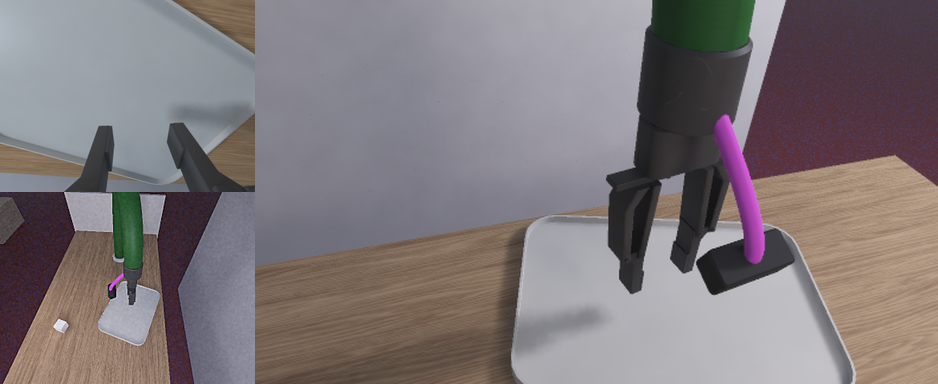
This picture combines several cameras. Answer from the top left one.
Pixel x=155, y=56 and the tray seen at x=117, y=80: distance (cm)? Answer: ~5 cm
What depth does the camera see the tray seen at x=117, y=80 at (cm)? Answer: About 13 cm from the camera.
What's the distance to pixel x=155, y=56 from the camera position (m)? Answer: Close to 0.12 m.
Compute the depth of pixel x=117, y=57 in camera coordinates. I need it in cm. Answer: Maybe 12 cm.
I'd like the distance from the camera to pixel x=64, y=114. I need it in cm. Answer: Roughly 15 cm from the viewpoint.
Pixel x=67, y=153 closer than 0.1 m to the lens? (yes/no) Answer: no
